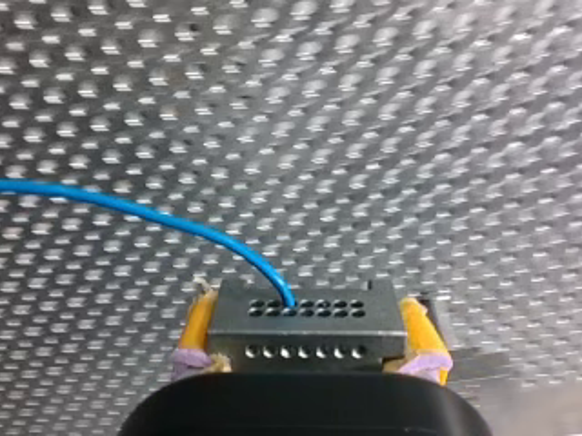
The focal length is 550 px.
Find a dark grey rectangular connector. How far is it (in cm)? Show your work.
Pixel: (342, 331)
Endpoints: (211, 326), (402, 326)
Apparent span = 402 - 211 = 191 px
True span ≈ 4.1 cm
Distance = focal length · true span / apparent span = 550 · 4.1 / 191 = 11.8 cm
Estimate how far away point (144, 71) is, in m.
0.295
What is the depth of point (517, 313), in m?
0.375
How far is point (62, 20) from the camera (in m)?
0.282
